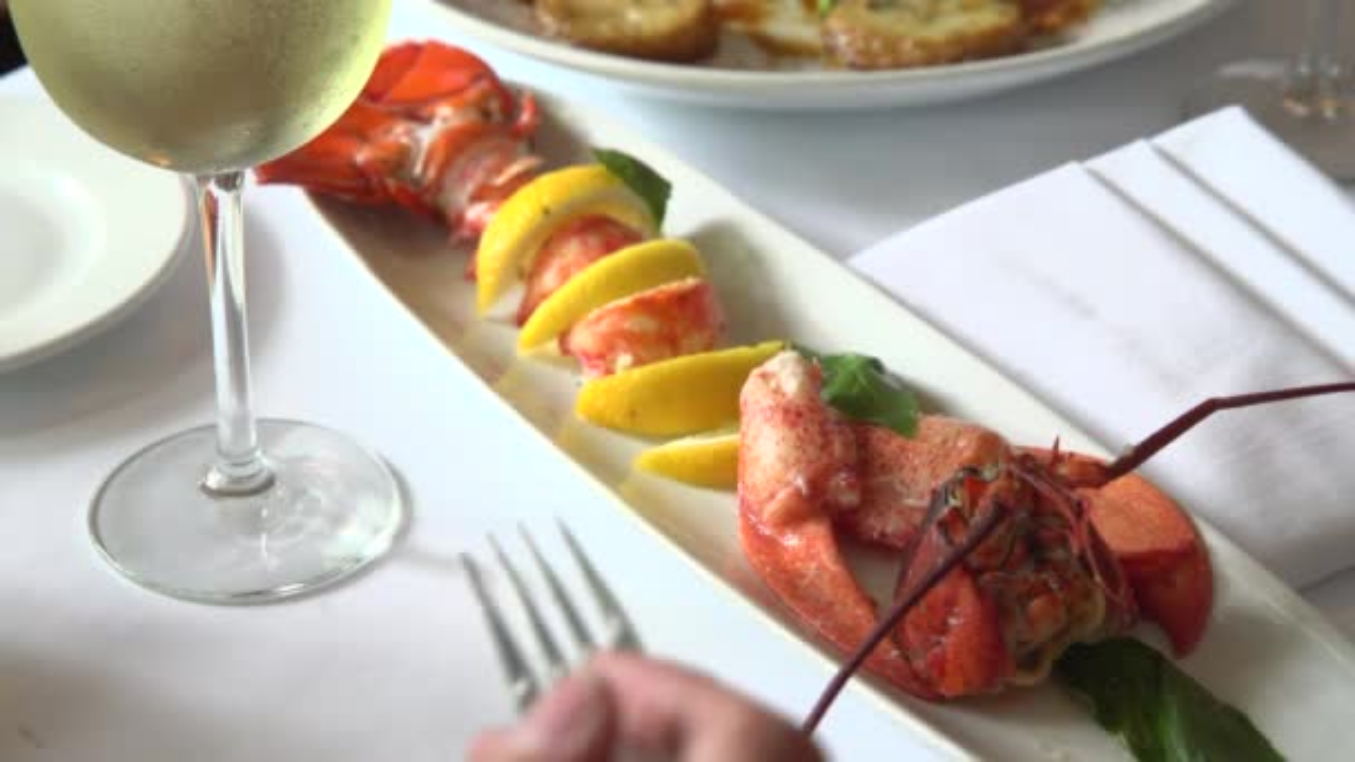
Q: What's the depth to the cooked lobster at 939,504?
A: Approximately 32 inches
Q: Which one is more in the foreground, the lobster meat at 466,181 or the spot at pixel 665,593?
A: The spot at pixel 665,593
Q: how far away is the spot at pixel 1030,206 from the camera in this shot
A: Approximately 42 inches
